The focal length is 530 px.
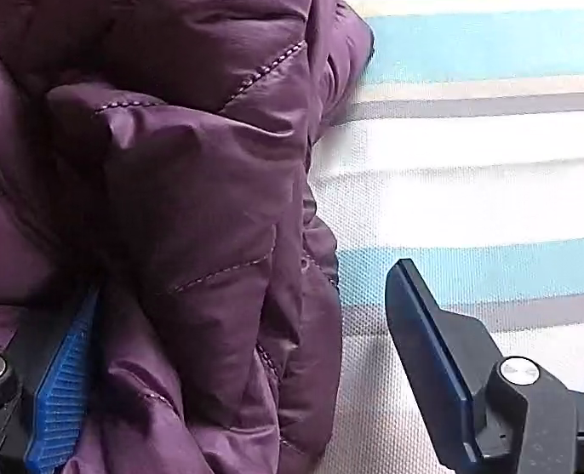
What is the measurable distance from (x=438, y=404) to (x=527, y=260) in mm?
80

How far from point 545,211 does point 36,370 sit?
150mm

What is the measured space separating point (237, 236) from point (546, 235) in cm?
10.7

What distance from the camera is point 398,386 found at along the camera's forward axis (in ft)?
0.464

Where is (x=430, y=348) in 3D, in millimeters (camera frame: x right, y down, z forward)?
(26, 21, 94)

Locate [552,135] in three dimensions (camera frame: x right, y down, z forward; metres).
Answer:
(0.095, -0.033, 0.171)

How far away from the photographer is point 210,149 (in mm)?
91

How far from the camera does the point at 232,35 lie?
93 mm

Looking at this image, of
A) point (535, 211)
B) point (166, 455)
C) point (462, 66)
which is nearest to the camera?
point (166, 455)

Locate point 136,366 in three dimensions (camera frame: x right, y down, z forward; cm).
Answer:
(-2.9, 2.6, 9.6)

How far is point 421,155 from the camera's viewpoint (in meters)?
0.179

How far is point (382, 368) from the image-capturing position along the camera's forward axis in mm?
146

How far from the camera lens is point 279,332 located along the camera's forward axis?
0.114 metres

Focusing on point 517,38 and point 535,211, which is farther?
point 517,38

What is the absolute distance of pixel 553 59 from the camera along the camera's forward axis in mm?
190

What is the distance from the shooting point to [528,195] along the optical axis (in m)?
0.161

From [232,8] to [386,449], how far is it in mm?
116

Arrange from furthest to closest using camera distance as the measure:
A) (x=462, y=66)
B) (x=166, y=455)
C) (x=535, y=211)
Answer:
(x=462, y=66) → (x=535, y=211) → (x=166, y=455)

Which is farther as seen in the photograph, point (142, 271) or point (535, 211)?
point (535, 211)

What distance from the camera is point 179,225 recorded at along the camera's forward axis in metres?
0.094

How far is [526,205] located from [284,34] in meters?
0.105

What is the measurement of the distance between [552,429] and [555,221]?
4.11 inches
